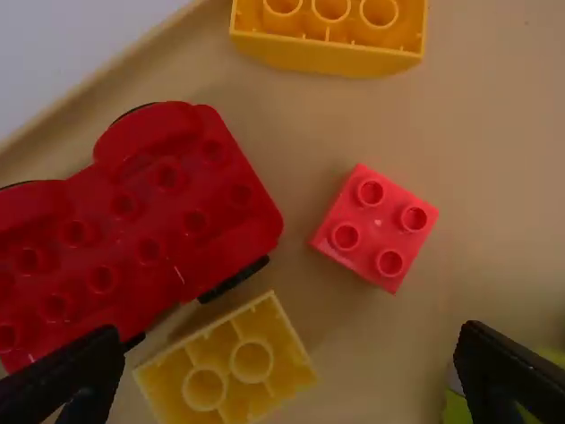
[request] Please verify whether the lens is less than 30 cm from pixel (148,408).
A) No B) Yes
[reply] B) Yes
[request] Quick one: depth of the small red four-stud brick at (375,227)?
A) 11 cm B) 18 cm
[reply] A) 11 cm
[request] Tell me the distance from the camera to pixel (83,272).
A) 11 cm B) 5 cm C) 47 cm D) 23 cm
[reply] A) 11 cm
[request] Estimate the distance from the camera to pixel (83,298).
A) 11 cm B) 6 cm
[reply] A) 11 cm
[request] Is the separation between pixel (382,71) and the camera under 6.7 cm?
A) Yes B) No
[reply] B) No
[request] Estimate depth: pixel (251,104).
A) 10 cm B) 20 cm C) 14 cm
[reply] C) 14 cm
[request] Can you estimate how far pixel (382,71) is from the small red four-stud brick at (375,227)?
A) 6 cm B) 4 cm C) 10 cm D) 15 cm
[reply] A) 6 cm
[request] What depth would a depth sensor at the camera report for pixel (137,100)?
A) 23 cm B) 14 cm
[reply] B) 14 cm
